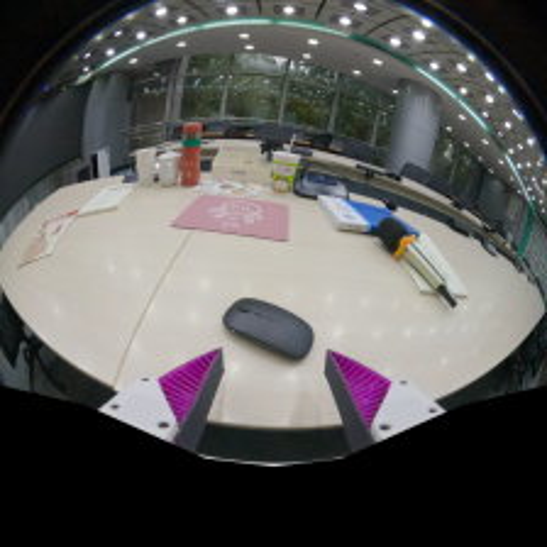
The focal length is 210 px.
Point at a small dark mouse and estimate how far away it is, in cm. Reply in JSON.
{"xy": [260, 321], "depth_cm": 23.6}
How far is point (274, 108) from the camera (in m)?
3.911
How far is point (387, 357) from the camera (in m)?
0.241
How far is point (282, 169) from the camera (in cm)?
58.9
